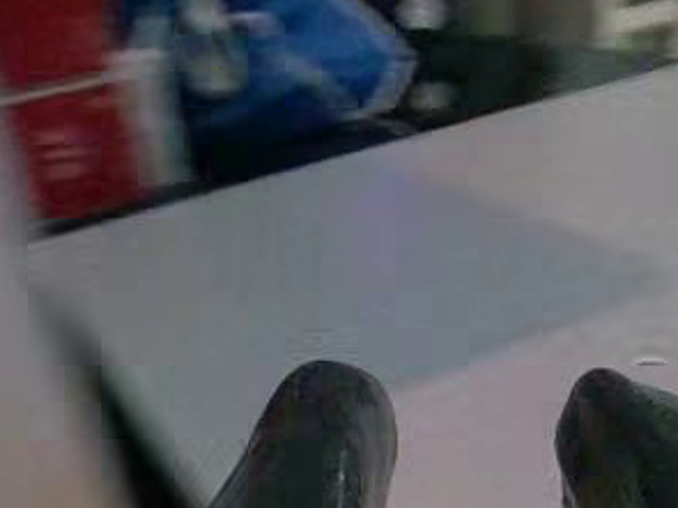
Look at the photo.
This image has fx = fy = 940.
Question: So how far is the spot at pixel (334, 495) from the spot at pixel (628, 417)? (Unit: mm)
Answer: 27 mm.

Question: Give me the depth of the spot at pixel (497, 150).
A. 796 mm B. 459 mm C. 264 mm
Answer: A

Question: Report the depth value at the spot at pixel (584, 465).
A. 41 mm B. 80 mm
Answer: B

